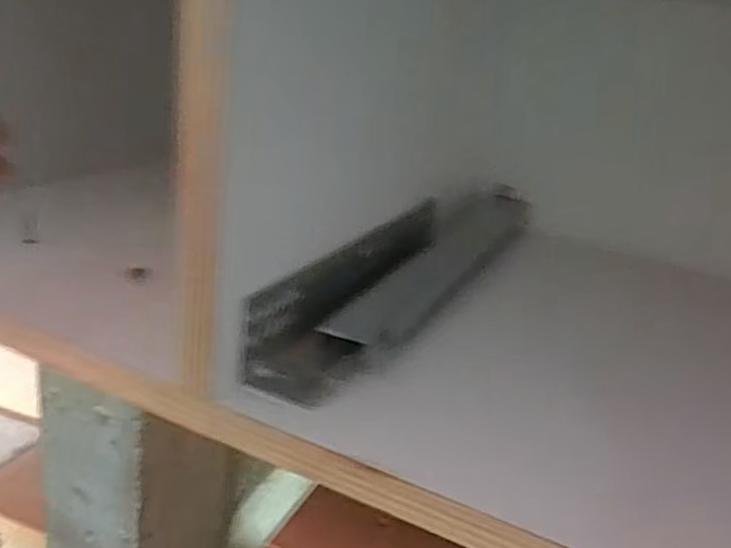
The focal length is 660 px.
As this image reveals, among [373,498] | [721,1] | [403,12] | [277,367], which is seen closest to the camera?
[373,498]

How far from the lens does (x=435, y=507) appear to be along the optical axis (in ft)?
0.90

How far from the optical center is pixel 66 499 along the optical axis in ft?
3.11

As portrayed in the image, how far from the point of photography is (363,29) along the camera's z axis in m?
0.61

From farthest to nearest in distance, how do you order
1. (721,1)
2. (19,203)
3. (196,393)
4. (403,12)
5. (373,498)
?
(403,12), (721,1), (19,203), (196,393), (373,498)

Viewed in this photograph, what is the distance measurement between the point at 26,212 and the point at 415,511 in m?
0.34

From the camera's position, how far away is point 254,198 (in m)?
0.63

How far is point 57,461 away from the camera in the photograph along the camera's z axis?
0.93 meters

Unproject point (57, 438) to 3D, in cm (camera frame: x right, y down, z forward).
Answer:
(-43.5, 23.3, 92.5)

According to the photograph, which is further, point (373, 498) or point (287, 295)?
point (287, 295)

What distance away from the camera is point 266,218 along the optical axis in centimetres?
64.2

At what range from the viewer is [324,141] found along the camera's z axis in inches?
25.59

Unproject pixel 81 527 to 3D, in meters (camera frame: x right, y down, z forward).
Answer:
(-0.417, 0.372, 0.962)

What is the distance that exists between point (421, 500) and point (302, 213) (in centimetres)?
42.6

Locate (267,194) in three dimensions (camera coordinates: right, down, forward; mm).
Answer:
(-95, -77, 636)

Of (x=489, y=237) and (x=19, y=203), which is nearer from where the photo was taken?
(x=19, y=203)

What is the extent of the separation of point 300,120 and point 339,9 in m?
0.11

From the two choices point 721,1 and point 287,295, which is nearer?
point 287,295

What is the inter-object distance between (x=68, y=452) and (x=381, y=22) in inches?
28.31

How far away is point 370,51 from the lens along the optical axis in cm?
62.5

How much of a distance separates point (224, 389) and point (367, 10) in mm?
427

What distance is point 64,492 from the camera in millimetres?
947

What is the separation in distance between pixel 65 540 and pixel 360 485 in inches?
35.14
